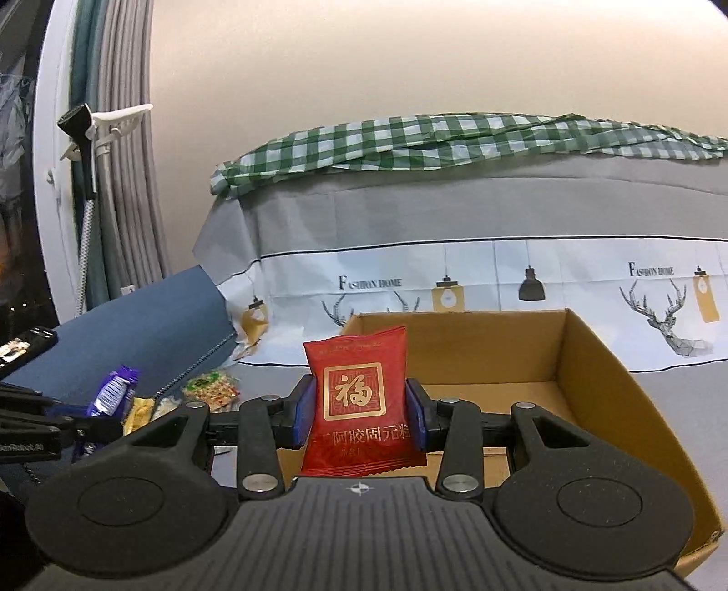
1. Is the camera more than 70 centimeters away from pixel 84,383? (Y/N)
N
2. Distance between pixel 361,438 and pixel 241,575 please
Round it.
Roughly 9 centimeters
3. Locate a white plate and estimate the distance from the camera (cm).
I'd need a view that shows the white plate, and this one doesn't.
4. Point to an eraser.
There isn't an eraser in this view.
